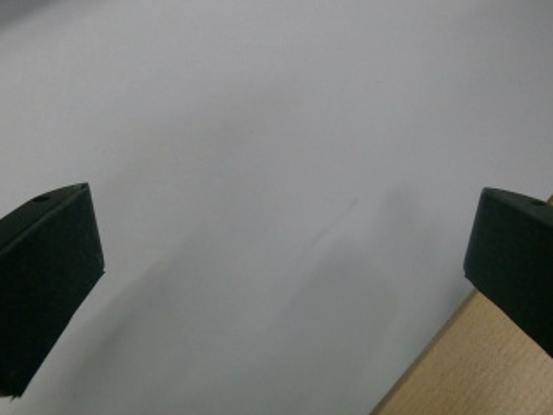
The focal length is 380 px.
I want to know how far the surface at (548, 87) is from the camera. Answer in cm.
15.8
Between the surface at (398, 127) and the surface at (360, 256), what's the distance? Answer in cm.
5.6
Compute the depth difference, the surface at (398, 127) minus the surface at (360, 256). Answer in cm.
2.4
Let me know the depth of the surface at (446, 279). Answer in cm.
12.0
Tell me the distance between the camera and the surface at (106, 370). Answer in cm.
10.1
